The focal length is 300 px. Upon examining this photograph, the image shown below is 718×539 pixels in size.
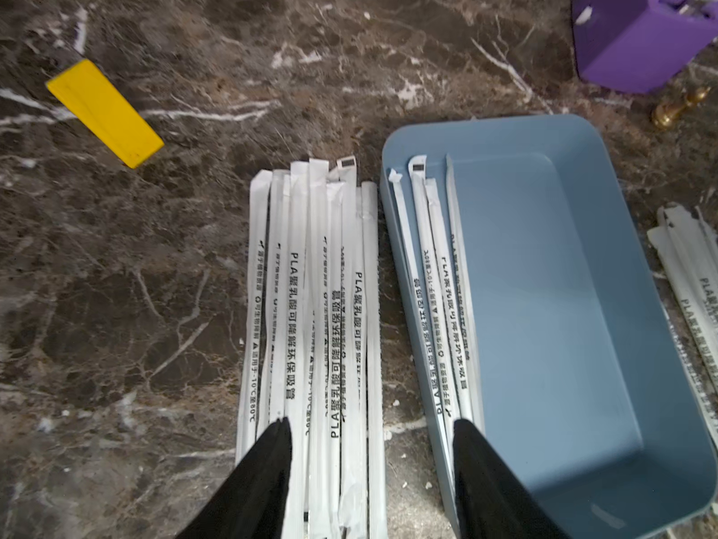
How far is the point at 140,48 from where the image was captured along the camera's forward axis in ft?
0.783

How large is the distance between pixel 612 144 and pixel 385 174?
25.1cm

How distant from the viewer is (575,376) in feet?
0.769

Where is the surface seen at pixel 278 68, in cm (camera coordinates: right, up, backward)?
(-6.8, 15.9, -25.3)

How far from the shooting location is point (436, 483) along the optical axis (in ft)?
0.684

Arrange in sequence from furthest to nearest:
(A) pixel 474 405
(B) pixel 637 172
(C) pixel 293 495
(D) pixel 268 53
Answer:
(B) pixel 637 172 > (D) pixel 268 53 > (A) pixel 474 405 > (C) pixel 293 495

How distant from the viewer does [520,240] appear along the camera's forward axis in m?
0.250

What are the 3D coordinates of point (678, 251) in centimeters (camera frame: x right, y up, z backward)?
(29.5, 1.5, -27.2)

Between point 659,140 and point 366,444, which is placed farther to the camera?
point 659,140

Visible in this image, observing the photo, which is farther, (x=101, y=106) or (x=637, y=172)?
(x=637, y=172)

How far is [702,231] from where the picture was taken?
0.925ft

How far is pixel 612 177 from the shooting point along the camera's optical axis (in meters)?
0.233

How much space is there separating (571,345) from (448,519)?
15.2 centimetres

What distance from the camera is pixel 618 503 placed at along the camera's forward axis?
20.5 centimetres

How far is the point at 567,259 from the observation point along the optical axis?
0.254 meters

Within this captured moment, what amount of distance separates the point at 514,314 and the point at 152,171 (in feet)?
0.956

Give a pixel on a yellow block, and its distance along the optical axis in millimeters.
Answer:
(104, 112), 201 millimeters

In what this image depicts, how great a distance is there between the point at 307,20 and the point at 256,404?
0.981 feet
